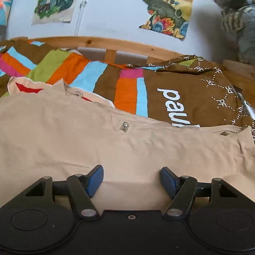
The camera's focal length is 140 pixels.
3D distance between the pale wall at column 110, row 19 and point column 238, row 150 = 72.3 centimeters
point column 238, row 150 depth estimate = 16.1 centimeters
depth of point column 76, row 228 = 4.4 centimeters
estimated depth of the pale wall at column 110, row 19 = 56.5 centimeters
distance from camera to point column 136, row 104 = 37.6 centimeters
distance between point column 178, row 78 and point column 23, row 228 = 54.6 centimeters
